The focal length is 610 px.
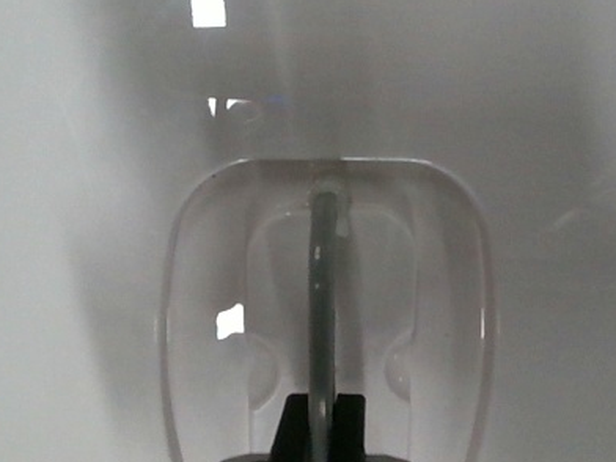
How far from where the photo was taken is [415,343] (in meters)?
0.200

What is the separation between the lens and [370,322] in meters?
0.198

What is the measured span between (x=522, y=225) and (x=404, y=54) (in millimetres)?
66

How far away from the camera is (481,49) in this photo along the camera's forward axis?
175 mm

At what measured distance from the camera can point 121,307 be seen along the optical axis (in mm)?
193

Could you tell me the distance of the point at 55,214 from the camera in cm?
18.2

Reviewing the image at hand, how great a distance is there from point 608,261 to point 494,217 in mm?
43

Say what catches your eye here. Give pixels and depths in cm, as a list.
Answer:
- lid (60, 212): 18.3 cm

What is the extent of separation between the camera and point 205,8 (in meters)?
0.172

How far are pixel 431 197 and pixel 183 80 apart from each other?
83 millimetres

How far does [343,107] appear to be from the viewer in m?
0.182

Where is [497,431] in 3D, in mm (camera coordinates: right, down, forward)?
(64, 67, 203)

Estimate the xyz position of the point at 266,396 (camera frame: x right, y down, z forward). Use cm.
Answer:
(-1.3, 5.3, 20.1)

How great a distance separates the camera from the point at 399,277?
0.196 meters
